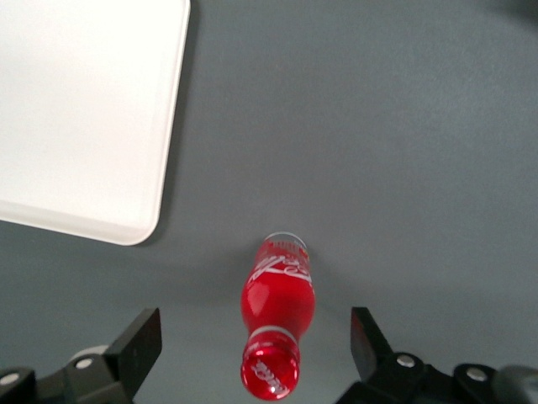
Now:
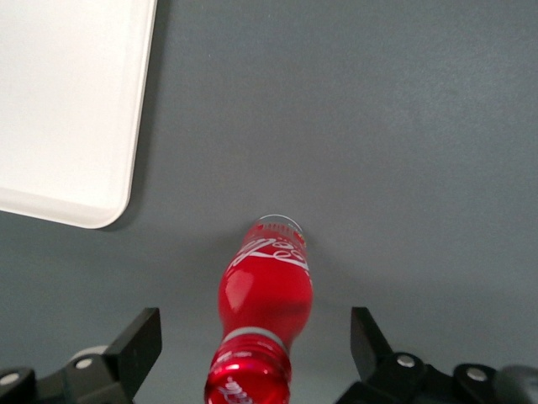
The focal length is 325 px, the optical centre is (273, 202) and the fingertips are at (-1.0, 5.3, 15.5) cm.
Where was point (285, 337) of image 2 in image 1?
[295, 334]
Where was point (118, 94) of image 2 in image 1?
[150, 131]
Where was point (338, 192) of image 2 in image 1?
[336, 212]
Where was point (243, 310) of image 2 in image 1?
[262, 314]
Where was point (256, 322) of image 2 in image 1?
[274, 322]
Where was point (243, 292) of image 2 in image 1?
[262, 300]
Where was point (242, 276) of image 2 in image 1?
[260, 288]
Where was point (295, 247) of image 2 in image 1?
[300, 263]
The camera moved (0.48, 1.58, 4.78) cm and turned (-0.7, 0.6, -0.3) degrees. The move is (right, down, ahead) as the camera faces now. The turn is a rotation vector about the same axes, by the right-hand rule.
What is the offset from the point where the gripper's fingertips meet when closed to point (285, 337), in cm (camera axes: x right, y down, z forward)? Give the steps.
Match in image 1: (295, 334)
Lens distortion: small
Without the rotation = (295, 334) rotated by (0.7, -0.6, 0.3) degrees = (291, 329)
Disparity in y = 329 - 337 = -8 px, too small to triangulate
Depth by eye ≈ 13.6 cm
Right of the camera = (x - centre x) · depth / focal length = (285 - 273) · 13.6 / 325 = 0.5 cm
Down from the camera = (y - centre y) · depth / focal length = (337 - 202) · 13.6 / 325 = 5.6 cm
From the fingertips = (right, down, depth) - fingertips = (0.5, 5.6, 13.6) - (-1.0, 5.3, 15.5) = (1.5, 0.3, -1.9) cm
Between the fingers? yes
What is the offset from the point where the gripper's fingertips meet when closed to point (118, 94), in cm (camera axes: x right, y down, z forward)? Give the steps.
Match in image 1: (150, 131)
Lens distortion: small
Without the rotation = (150, 131) rotated by (0.7, -0.6, 0.3) degrees = (146, 126)
Disparity in y = 126 - 94 = 32 px
Pixels from centre = 126 - 202 = -76 px
Depth = (focal length · move down - pixels from centre · move ahead) / disparity = (325 · 1.58 - (-76) · 4.78) / 32 = (513.5 - (-363.28)) / 32 = 876.78 / 32 = 27.4 cm
Right of the camera = (x - centre x) · depth / focal length = (118 - 273) · 27.4 / 325 = -13.1 cm
Down from the camera = (y - centre y) · depth / focal length = (94 - 202) · 27.4 / 325 = -9.1 cm
From the fingertips = (right, down, depth) - fingertips = (-13.1, -9.1, 27.4) - (-1.0, 5.3, 15.5) = (-12.1, -14.4, 11.9) cm
Between the fingers? no
